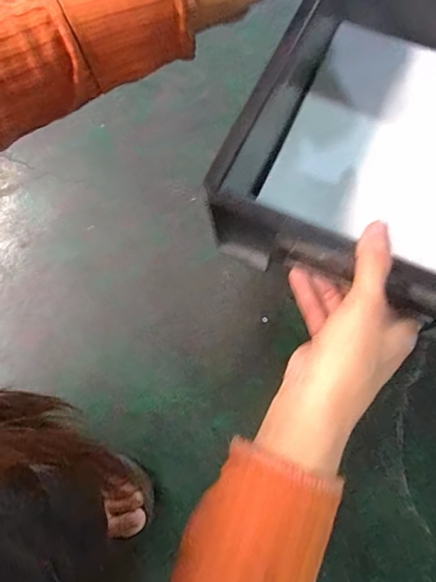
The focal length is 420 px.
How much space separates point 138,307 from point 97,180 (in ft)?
0.696

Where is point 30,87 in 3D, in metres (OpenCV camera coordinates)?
(-0.121, -0.134, 0.276)

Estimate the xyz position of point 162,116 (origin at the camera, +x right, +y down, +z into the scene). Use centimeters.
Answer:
(-8.9, -29.2, 68.5)

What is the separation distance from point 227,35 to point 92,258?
0.419 m

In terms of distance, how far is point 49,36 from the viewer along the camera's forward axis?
0.264 metres

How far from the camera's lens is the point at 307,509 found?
211 mm

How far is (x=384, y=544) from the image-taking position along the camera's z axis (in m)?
0.517

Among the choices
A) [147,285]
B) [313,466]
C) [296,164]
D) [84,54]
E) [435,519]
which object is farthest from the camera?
[147,285]

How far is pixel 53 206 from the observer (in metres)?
0.662

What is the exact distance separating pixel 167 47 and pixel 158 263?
37.6 cm

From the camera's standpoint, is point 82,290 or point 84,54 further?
point 82,290

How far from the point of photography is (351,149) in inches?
15.75

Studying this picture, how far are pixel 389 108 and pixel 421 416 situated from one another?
391 mm

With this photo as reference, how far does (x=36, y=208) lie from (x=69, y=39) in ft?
1.424

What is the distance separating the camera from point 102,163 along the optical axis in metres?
0.674

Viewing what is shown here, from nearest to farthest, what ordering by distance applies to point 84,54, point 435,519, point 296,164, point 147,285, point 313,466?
point 313,466, point 84,54, point 296,164, point 435,519, point 147,285

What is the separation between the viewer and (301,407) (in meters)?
0.227

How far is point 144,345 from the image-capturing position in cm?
61.4

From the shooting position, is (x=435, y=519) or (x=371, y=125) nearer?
(x=371, y=125)

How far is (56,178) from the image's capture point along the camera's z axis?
0.675m

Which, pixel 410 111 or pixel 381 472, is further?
pixel 381 472

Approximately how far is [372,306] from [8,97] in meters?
0.261

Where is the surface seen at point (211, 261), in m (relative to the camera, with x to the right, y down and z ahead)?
(-0.007, -0.047, 0.623)
